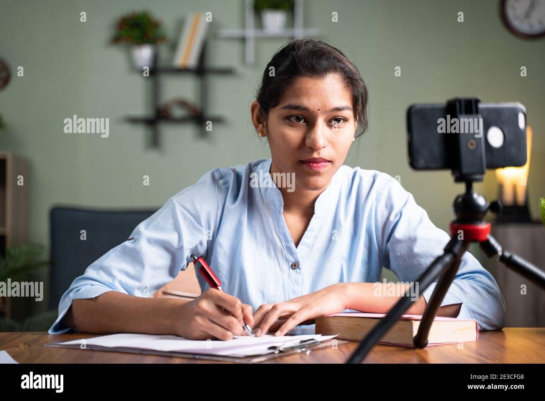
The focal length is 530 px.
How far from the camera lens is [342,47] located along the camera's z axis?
9.78ft

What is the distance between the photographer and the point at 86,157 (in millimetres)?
3023

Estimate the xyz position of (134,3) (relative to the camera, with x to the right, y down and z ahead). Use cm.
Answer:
(-77, -110, 298)

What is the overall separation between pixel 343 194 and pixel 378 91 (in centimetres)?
180

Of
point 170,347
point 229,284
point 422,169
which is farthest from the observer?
point 229,284

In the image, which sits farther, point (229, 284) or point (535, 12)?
point (535, 12)

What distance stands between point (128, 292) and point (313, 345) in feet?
1.74

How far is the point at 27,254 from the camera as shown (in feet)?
8.51

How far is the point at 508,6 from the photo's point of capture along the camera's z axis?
3.00 metres

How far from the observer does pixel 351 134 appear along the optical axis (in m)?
1.21

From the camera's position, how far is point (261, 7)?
9.55 feet

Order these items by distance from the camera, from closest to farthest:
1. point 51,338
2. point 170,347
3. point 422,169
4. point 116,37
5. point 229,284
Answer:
1. point 422,169
2. point 170,347
3. point 51,338
4. point 229,284
5. point 116,37

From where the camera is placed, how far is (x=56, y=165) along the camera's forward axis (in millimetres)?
3027

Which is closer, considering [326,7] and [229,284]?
[229,284]

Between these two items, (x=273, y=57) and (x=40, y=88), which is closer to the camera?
(x=273, y=57)

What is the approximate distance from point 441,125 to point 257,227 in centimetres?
74

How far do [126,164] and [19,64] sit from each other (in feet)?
2.73

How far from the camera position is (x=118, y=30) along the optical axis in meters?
2.96

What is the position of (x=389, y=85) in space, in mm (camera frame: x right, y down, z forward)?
(664, -652, 3016)

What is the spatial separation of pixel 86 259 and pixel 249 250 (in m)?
1.10

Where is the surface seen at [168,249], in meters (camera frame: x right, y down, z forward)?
(-0.24, 0.11, 1.21)

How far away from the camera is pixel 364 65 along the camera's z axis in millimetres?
3008
